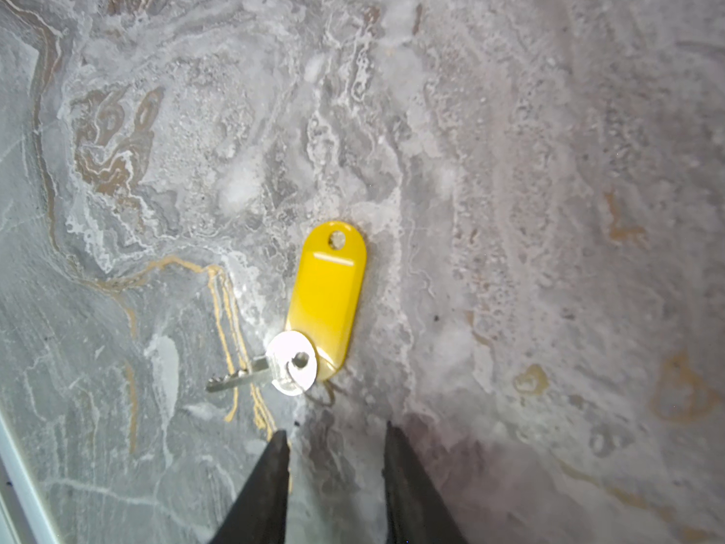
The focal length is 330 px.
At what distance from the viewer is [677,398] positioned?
92mm

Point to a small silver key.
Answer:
(293, 365)

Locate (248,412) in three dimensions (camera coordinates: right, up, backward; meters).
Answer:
(-0.039, -0.044, -0.110)

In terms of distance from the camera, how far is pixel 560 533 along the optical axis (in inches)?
3.67

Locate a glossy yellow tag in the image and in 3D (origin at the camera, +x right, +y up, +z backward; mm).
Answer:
(328,288), at (-11, -5, -104)

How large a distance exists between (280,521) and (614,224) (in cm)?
11.5

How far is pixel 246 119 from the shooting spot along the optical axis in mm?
119

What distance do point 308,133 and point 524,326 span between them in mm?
90

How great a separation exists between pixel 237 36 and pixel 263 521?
5.82 inches

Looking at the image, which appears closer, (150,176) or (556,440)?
(556,440)

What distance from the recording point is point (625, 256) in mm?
96

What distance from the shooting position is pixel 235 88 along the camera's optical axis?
12.1 centimetres

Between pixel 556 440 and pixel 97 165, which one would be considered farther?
pixel 97 165

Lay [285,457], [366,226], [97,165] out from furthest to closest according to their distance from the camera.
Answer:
[97,165], [366,226], [285,457]

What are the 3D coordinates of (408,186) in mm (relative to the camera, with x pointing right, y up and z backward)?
(14, 26, -107)

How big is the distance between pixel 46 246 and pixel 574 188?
20.0 centimetres

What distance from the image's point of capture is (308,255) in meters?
0.106

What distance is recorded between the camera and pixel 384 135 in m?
0.110

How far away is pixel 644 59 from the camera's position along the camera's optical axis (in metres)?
0.099
